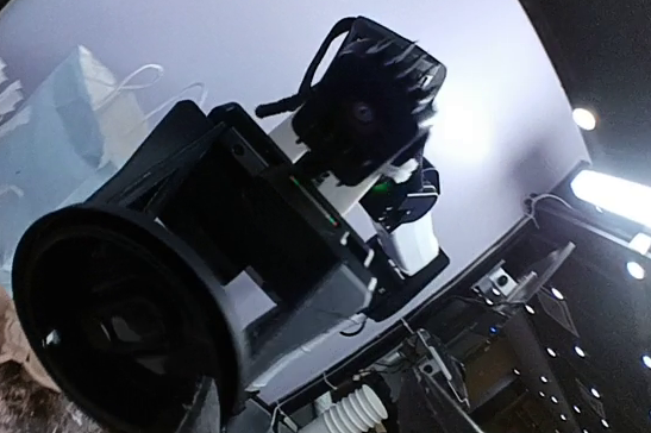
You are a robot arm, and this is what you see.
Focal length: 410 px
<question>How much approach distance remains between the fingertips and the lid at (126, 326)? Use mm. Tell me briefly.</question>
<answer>Estimated 29 millimeters.</answer>
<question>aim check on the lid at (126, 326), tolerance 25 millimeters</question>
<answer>No.</answer>
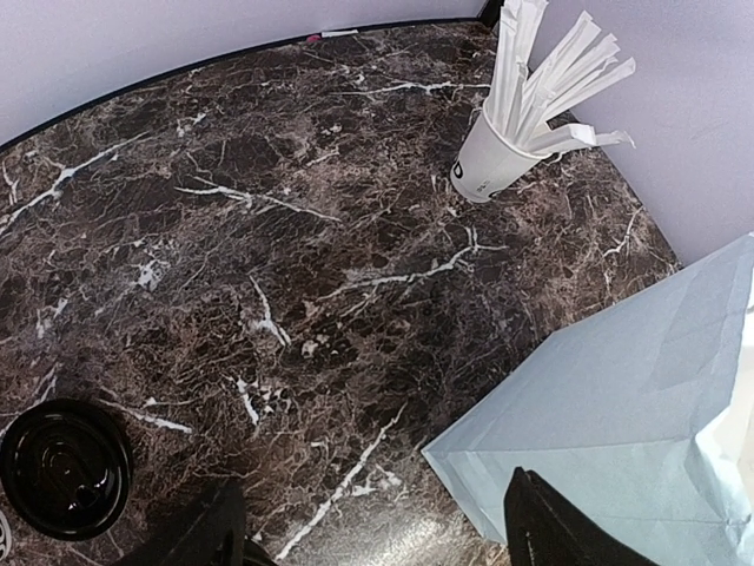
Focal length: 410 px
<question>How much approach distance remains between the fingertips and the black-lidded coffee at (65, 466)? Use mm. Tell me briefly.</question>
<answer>Estimated 64 millimeters.</answer>
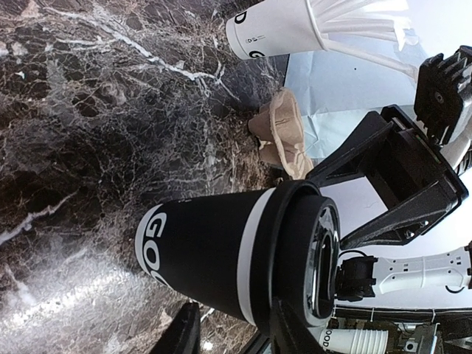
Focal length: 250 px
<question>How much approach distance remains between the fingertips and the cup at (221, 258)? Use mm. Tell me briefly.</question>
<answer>Estimated 25 millimeters.</answer>
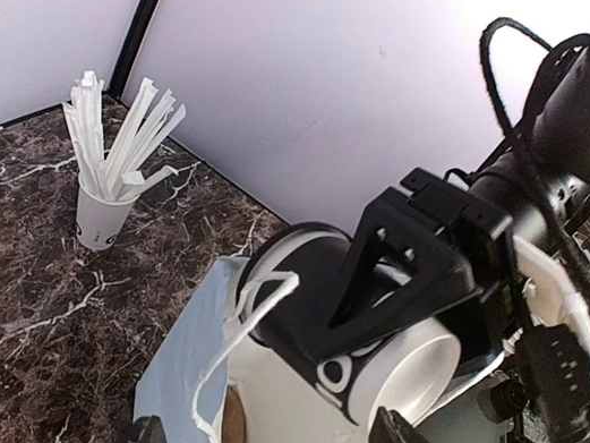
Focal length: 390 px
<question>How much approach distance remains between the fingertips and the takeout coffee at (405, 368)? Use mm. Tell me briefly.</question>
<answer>Estimated 53 millimeters.</answer>
